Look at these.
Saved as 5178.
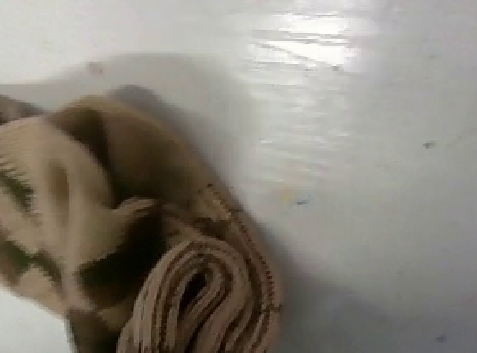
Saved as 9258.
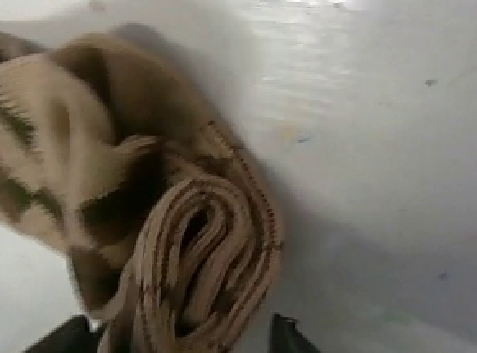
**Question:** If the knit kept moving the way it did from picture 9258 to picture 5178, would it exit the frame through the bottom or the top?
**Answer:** the bottom

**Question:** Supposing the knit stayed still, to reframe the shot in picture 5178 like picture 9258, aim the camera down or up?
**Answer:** down

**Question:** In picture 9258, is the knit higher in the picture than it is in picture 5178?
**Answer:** yes

